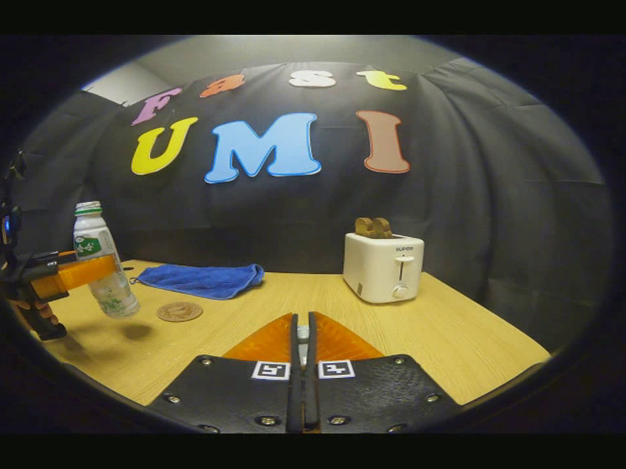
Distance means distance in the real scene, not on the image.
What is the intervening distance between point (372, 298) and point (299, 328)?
0.300m

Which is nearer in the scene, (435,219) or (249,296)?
(249,296)

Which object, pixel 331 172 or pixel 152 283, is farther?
pixel 331 172

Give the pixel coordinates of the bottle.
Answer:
[94,238]

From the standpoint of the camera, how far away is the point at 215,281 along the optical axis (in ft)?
1.382

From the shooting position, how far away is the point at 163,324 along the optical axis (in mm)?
230

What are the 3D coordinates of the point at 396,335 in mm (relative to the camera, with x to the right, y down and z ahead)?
(141, 176, 252)

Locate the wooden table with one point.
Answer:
(458,352)

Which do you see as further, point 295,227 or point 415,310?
point 295,227

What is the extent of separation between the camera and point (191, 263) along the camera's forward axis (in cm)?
60.2

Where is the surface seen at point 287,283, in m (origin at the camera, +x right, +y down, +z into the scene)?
(-0.067, 0.148, 0.509)

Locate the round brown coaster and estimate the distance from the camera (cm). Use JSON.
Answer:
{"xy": [180, 311], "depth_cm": 29.1}

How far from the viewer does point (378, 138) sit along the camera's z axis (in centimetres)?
56.3

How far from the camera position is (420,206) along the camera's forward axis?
1.931 feet

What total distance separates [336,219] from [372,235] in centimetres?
16.2

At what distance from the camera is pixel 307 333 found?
108 millimetres

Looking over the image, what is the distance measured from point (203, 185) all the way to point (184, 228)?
0.187 meters

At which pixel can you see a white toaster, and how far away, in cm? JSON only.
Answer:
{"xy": [383, 268], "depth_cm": 36.6}

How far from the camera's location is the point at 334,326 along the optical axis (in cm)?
11.5

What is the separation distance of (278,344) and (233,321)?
251mm

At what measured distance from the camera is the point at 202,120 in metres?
0.540

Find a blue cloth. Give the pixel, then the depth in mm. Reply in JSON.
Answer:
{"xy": [200, 279], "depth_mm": 423}
